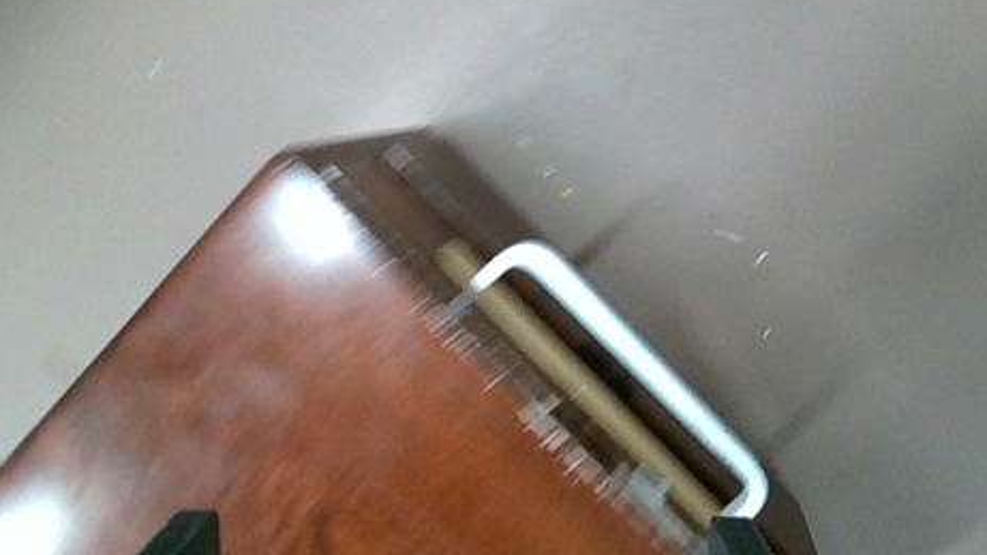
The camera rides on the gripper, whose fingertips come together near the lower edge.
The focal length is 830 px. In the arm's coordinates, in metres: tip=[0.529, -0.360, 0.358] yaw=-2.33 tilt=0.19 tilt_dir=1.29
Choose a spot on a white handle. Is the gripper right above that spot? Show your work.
White handle: at (538, 260)
Going straight down, the gripper lands at: (575, 279)
Offset right in the image ≈ -0.016 m
Offset up in the image ≈ 0.008 m
Image right, in the arm's axes = (cos(yaw), sin(yaw)) = (cos(-2.33), sin(-2.33)) = (-0.688, -0.725)
Image up, in the arm's axes = (-sin(yaw), cos(yaw)) = (0.725, -0.688)
Move = offset right × image right + offset up × image up = -0.016 × (-0.688, -0.725) + 0.008 × (0.725, -0.688) = (0.017, 0.006) m
New position = tip + move = (0.529, -0.360) + (0.017, 0.006) = (0.546, -0.354) m
Distance to move = √(0.017² + 0.006²) = 0.018 m
Lined up (within 0.02 m)? 0.018 < 0.02, so yes
